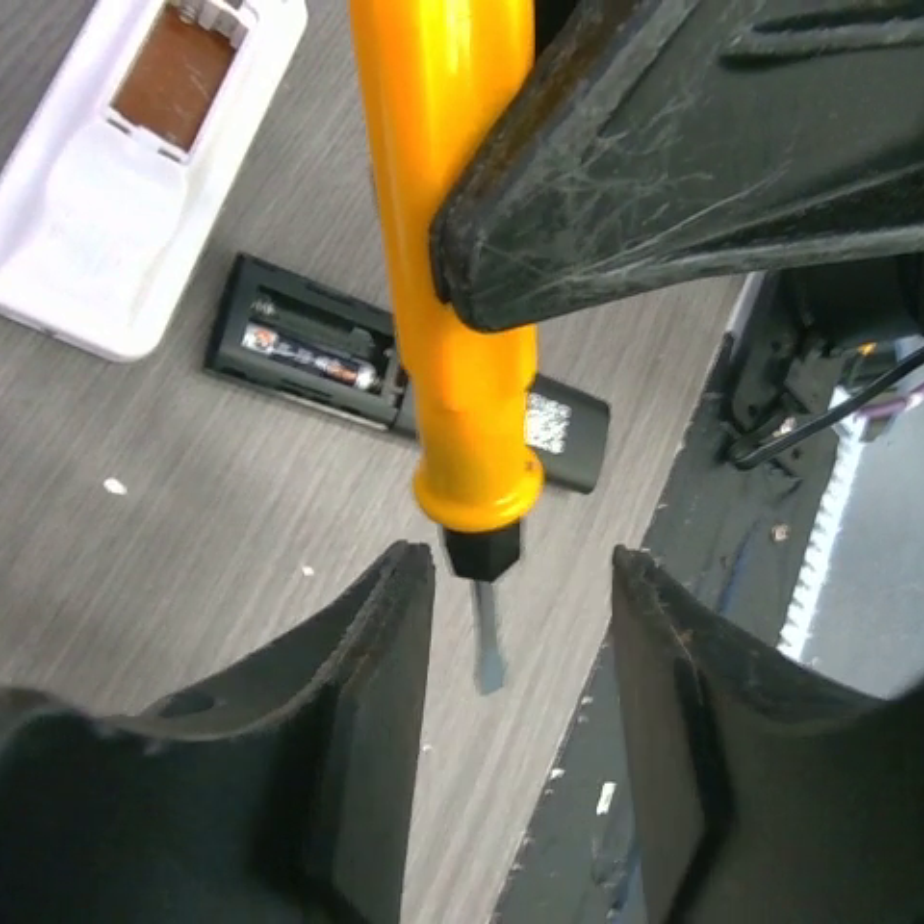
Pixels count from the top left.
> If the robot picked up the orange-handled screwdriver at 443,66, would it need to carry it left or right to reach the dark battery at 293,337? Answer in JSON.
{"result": "left"}
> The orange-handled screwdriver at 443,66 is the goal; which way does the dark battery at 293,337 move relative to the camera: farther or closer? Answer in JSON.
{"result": "closer"}
